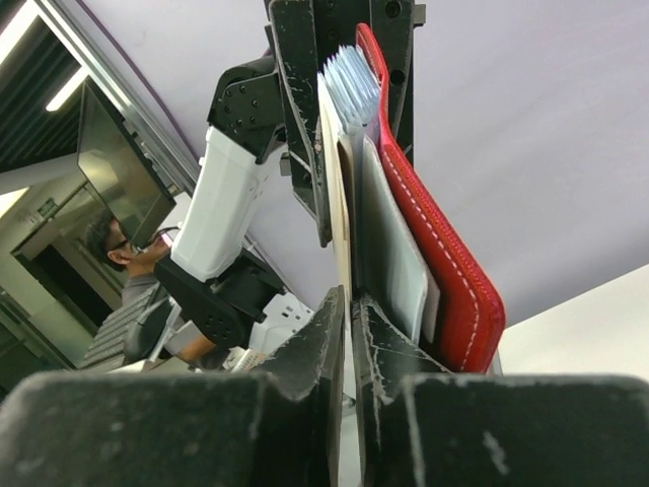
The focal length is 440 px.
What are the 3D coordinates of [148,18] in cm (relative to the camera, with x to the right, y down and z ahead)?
(-27.3, -35.1, 70.0)

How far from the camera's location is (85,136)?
74.1 cm

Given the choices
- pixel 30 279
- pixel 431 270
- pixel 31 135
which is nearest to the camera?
pixel 431 270

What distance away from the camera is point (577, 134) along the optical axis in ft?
1.99

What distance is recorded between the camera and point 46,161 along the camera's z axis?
14.566 feet

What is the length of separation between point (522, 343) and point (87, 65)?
81.8 centimetres

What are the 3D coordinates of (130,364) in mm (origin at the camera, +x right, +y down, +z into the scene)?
(-267, 168, 622)

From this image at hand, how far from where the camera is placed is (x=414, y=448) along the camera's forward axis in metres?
0.03

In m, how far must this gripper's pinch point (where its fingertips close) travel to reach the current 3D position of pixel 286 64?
0.12

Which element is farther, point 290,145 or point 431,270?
point 290,145

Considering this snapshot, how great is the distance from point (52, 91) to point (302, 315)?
12.807 feet

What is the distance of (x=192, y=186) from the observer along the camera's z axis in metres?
0.78

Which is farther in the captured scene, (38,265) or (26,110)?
(38,265)

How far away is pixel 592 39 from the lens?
1.828 feet

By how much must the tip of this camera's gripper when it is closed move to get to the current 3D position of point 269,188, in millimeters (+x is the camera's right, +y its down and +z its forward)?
(-102, -112, 614)

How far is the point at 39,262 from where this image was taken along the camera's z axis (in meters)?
4.81

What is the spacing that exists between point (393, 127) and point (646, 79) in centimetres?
55.7

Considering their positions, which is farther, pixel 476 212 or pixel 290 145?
pixel 476 212

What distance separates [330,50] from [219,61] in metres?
0.54

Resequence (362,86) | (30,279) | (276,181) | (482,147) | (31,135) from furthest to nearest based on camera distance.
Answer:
(30,279), (31,135), (276,181), (482,147), (362,86)

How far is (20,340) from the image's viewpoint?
465.5 cm

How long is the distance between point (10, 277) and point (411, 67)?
18.373 feet

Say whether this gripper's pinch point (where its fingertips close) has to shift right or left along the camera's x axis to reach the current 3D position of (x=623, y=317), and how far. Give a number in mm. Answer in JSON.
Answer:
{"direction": "right", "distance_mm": 396}

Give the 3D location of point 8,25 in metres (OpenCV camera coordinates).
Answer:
(-1.779, -1.230, 2.586)

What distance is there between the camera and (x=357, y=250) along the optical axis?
0.448 feet

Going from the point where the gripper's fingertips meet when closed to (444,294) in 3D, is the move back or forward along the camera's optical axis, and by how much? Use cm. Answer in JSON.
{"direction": "back", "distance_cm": 5.3}

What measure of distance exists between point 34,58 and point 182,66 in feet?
9.91
